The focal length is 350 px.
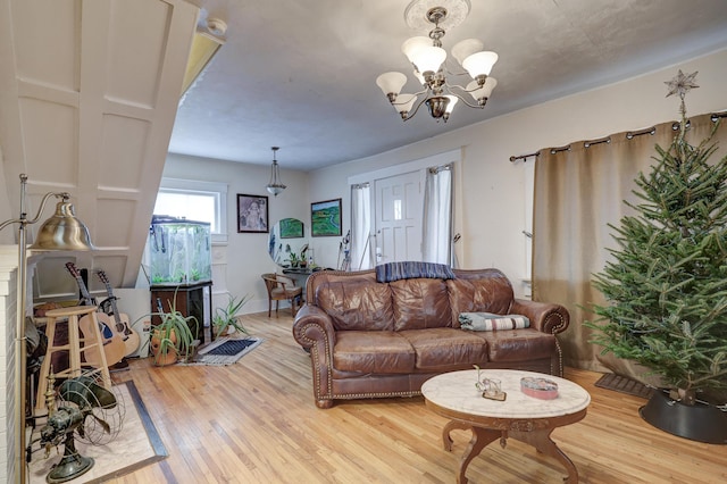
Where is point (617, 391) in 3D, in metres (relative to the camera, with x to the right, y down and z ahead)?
(1.97, 1.16, 2.71)

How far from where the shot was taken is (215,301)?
5.38 metres

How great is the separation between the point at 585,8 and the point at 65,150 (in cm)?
334

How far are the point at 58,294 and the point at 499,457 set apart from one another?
13.4 feet

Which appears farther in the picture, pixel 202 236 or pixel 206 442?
pixel 202 236

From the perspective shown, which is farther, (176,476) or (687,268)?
(687,268)

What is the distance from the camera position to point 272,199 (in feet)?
20.1

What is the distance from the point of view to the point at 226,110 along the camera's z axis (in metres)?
3.46

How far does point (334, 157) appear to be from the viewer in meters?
5.46

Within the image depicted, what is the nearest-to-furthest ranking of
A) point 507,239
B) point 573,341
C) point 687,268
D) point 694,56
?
1. point 687,268
2. point 694,56
3. point 573,341
4. point 507,239

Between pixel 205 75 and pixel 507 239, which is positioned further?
pixel 507 239

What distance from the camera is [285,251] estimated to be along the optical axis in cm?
631

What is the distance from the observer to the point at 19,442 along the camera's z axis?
1447 millimetres

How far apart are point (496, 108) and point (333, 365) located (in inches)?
117

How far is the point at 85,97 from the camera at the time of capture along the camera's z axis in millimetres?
2049

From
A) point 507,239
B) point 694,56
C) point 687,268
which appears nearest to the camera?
point 687,268

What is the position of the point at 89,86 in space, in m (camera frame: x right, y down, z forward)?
(-1.57, -0.89, 2.01)

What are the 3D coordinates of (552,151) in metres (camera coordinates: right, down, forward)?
(1.81, -0.86, 3.35)

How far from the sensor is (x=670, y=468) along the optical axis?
1.79 meters

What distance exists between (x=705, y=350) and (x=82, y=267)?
15.7 ft

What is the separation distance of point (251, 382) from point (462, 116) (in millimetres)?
3389

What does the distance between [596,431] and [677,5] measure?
8.44 ft

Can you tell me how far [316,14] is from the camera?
204cm
